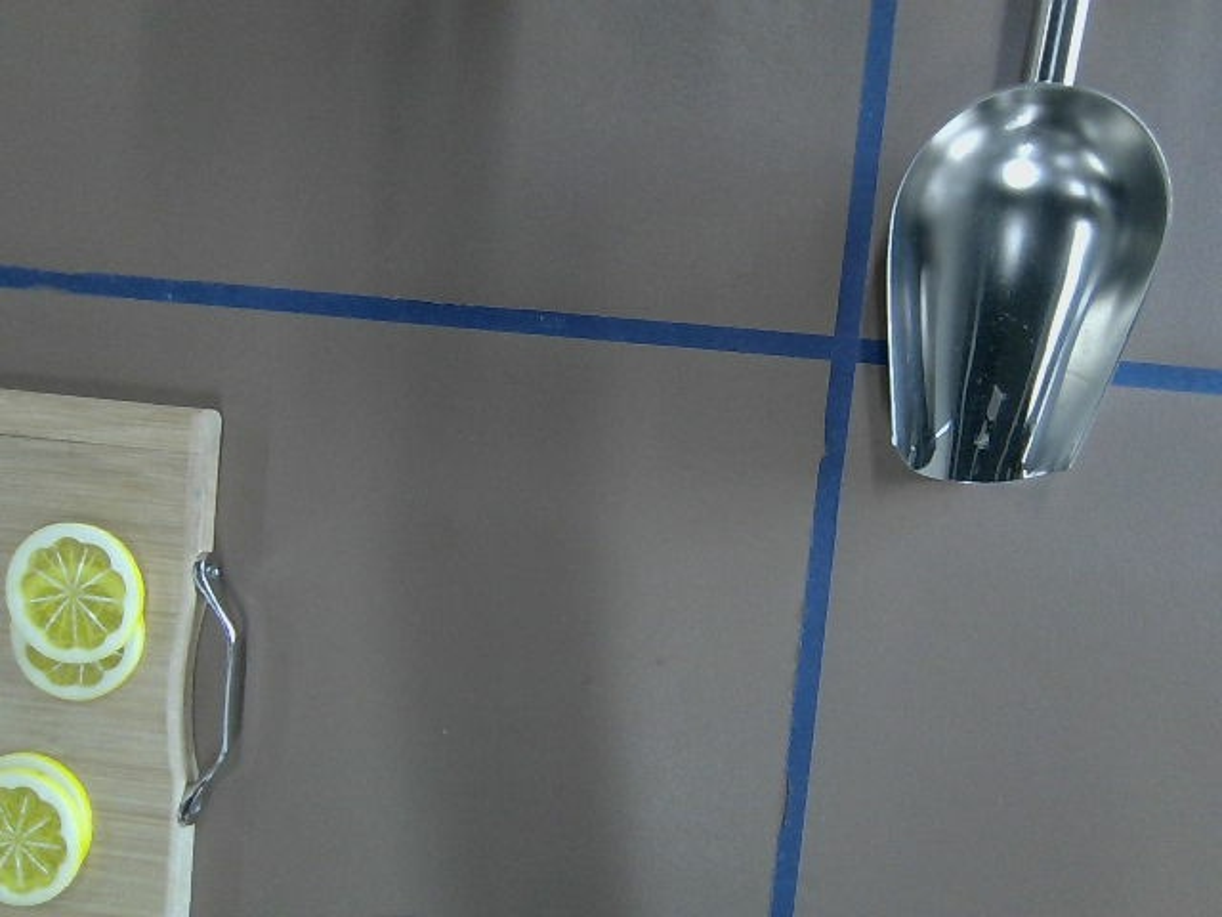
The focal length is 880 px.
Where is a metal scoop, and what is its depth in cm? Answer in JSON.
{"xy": [1033, 209], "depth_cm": 32.7}
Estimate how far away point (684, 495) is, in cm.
37.3
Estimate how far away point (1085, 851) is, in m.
0.370
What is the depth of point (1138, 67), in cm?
35.0
